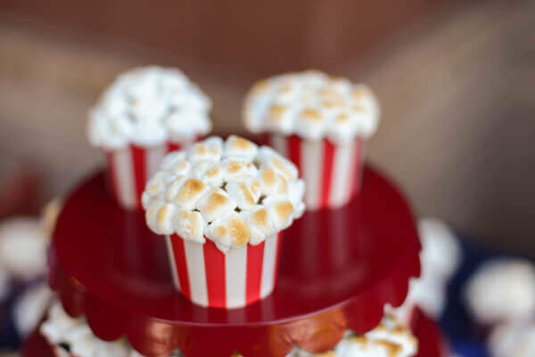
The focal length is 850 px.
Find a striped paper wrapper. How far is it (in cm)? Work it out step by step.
Pixel: (224, 271)
Opposite edges: (171, 270), (276, 273)
Apparent span = √((276 − 171)² + (273 − 270)²) = 105 px
Physical span ≈ 4.6 cm
Depth = focal length × physical span / apparent span = 850 × 4.6 / 105 = 37.2 cm
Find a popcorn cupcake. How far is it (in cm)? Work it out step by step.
Pixel: (224, 218)
Opposite edges: (218, 305), (231, 136)
Apparent span = √((231 − 218)² + (305 − 136)²) = 169 px
Physical span ≈ 7.3 cm
Depth = focal length × physical span / apparent span = 850 × 7.3 / 169 = 36.7 cm
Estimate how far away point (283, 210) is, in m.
0.360
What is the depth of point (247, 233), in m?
0.355
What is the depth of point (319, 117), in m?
0.425
